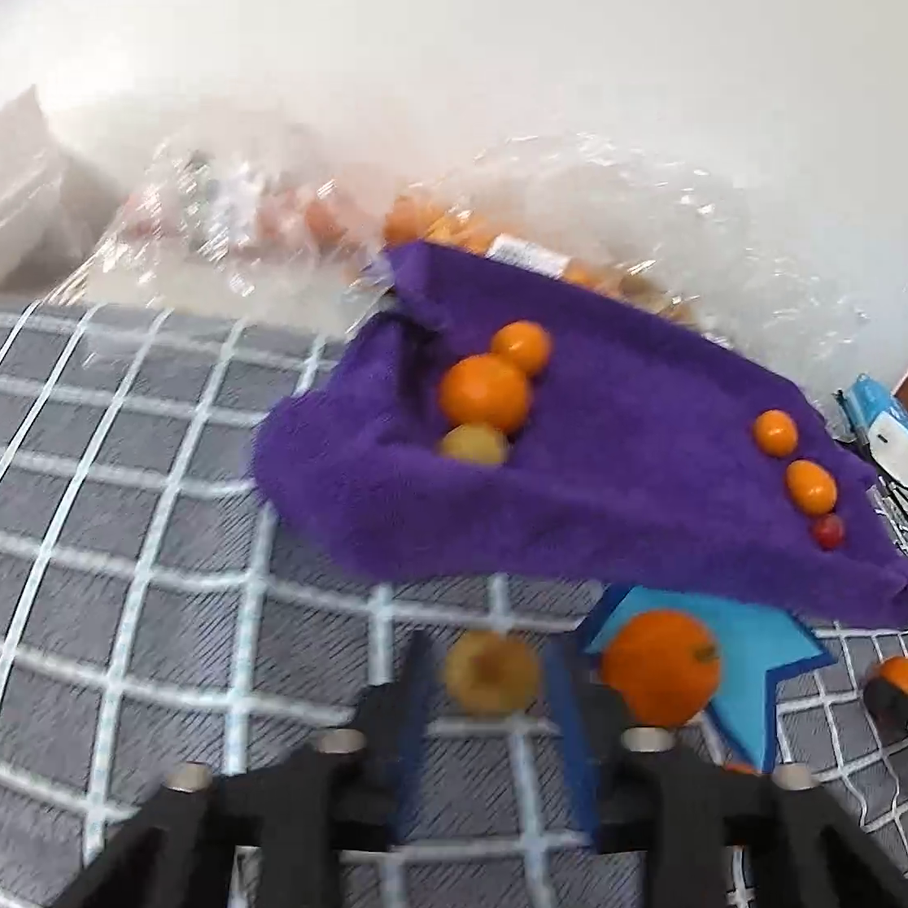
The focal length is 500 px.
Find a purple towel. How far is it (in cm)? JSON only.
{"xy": [636, 473], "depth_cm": 24.5}
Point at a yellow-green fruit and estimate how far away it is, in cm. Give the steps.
Location: (478, 443)
Opposite edges: (445, 436), (508, 449)
Apparent size = √((508 − 445)² + (449 − 436)²) = 64 px
True size ≈ 2.5 cm
Distance from the camera = focal length × true size ÷ apparent size = 500 × 2.5 ÷ 64 = 19.5 cm
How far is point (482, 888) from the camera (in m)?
0.110
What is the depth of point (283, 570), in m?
0.152
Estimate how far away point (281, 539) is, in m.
0.158
